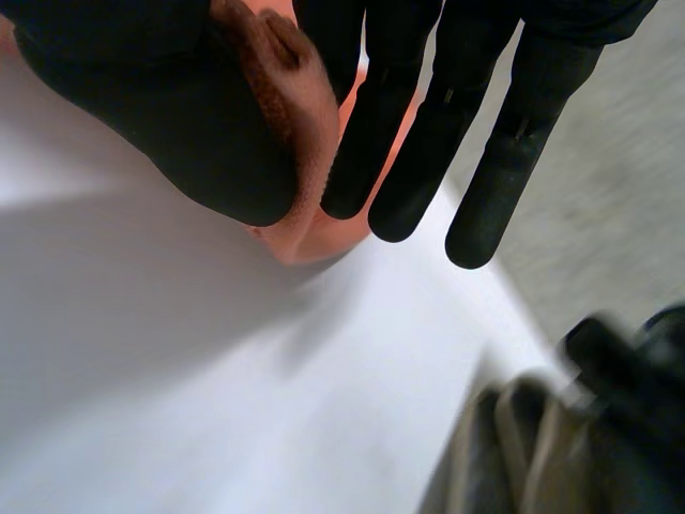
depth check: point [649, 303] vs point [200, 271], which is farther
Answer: point [649, 303]
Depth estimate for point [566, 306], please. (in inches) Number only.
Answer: 20.4
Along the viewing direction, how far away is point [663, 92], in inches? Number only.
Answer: 16.5
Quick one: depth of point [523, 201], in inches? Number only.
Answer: 20.1
